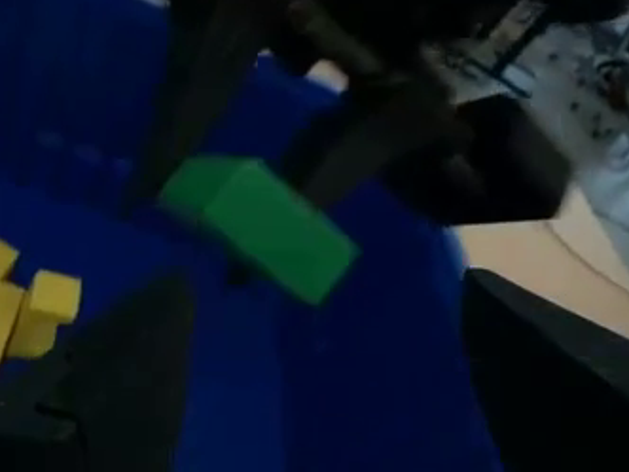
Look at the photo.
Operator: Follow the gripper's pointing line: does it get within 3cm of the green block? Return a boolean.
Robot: true
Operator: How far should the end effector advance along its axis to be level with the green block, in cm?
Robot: Still 1.8cm.
